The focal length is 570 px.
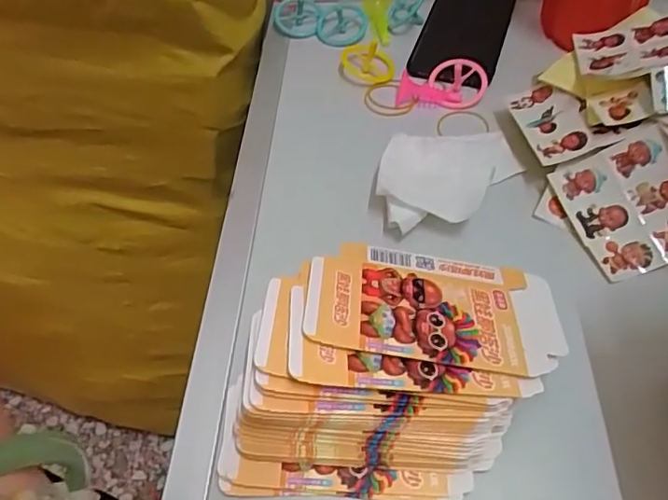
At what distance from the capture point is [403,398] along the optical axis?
0.935 feet

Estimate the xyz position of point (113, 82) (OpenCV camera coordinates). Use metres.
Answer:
(-0.213, -0.162, 0.550)

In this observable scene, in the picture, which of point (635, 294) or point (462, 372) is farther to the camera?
point (635, 294)

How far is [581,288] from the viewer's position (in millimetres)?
374

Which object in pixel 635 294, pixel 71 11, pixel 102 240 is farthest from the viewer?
pixel 102 240

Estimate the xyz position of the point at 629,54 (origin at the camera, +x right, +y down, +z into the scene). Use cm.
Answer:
(22.1, -14.6, 42.5)

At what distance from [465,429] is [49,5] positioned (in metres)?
0.467

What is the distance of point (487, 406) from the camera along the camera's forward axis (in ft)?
0.942

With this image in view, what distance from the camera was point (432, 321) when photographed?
308 millimetres

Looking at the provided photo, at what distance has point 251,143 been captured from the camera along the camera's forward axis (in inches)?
18.94

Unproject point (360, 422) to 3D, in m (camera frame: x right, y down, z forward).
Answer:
(0.014, 0.088, 0.290)

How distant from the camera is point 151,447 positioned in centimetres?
100.8

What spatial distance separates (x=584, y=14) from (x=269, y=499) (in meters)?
0.462

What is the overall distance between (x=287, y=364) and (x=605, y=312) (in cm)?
21.3

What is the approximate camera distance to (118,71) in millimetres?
540

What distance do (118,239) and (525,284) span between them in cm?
52.1

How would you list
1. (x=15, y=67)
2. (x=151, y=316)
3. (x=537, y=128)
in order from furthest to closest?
(x=151, y=316) > (x=15, y=67) > (x=537, y=128)

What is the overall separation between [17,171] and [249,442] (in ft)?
1.714

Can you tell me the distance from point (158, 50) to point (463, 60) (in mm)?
273

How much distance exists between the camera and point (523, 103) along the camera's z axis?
452 millimetres

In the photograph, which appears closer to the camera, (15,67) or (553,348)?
(553,348)

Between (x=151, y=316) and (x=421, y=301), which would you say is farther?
(x=151, y=316)

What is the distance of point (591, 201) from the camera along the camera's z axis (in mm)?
399
